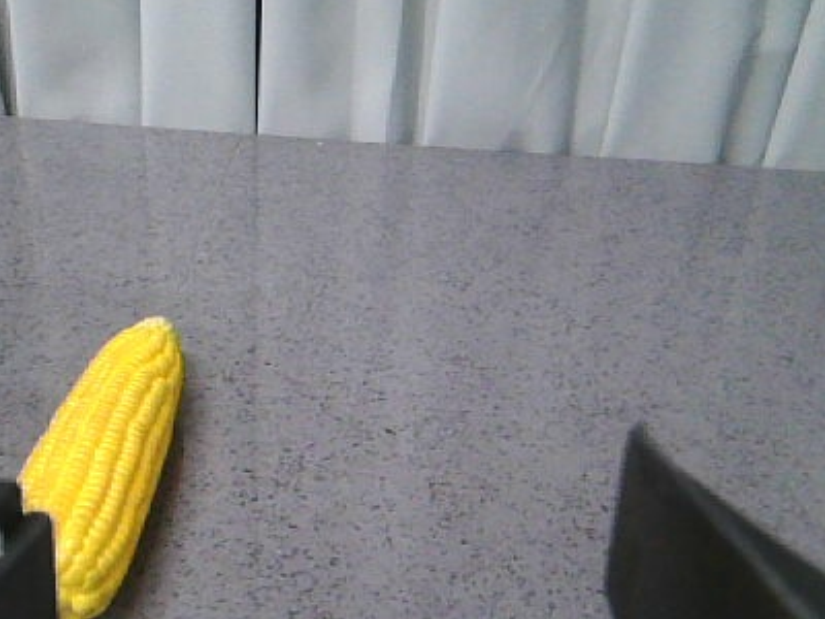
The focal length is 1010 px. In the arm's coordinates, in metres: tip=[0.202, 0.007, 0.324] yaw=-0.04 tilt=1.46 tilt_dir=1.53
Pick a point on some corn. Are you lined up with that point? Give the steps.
Corn: at (91, 471)
Going straight down, the gripper lands: below the image
Offset right in the image ≈ -0.086 m
Offset up in the image ≈ 0.212 m
Image right, in the arm's axes = (cos(yaw), sin(yaw)) = (cos(-0.04), sin(-0.04)) = (0.999, -0.040)
Image up, in the arm's axes = (-sin(yaw), cos(yaw)) = (0.040, 0.999)
Move = offset right * image right + offset up * image up = -0.086 * (0.999, -0.040) + 0.212 * (0.040, 0.999) = (-0.077, 0.215) m
Goal = tip + move = (0.202, 0.007) + (-0.077, 0.215) = (0.125, 0.222) m
Distance to move = sqrt((-0.077)^2 + 0.215^2) = 0.228 m
Lined up (within 0.02 m)? 0.228 >= 0.02, so no
